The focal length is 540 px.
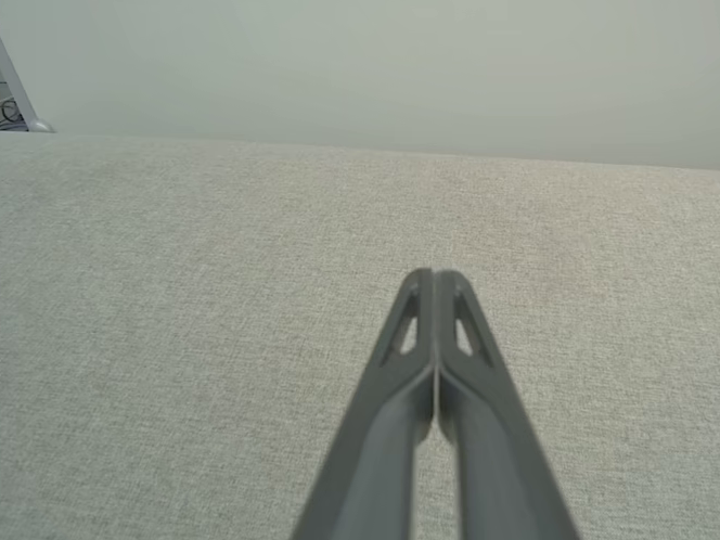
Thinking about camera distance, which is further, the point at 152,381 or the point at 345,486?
the point at 152,381

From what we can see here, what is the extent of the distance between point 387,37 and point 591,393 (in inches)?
19.69

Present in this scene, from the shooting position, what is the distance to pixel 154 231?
0.388 metres

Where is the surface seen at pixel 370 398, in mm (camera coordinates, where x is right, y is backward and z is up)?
(2, -77, -18)

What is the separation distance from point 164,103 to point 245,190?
0.436m

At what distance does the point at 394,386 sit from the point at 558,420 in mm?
202

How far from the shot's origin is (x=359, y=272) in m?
0.338

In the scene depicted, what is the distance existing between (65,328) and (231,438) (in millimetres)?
132

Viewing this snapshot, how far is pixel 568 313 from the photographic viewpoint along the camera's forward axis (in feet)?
0.984

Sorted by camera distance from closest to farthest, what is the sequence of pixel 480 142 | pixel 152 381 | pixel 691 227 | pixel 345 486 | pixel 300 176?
pixel 345 486 < pixel 152 381 < pixel 691 227 < pixel 300 176 < pixel 480 142

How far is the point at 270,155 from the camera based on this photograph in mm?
491

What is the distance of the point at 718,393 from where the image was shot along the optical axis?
10.00 inches

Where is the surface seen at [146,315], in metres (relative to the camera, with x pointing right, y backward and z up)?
(-0.122, -0.324, -0.025)

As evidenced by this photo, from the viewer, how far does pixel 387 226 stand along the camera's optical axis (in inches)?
14.84

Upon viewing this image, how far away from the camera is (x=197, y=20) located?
67.4 centimetres

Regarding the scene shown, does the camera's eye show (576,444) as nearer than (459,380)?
No

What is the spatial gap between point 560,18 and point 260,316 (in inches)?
18.55

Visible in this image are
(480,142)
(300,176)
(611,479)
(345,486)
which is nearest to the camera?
(345,486)

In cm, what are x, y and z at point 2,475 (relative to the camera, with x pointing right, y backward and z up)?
(-16.1, -26.0, -9.3)

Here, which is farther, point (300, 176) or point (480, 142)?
point (480, 142)

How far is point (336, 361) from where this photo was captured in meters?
0.287

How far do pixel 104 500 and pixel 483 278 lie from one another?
0.734 feet

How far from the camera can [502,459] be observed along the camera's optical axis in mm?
68
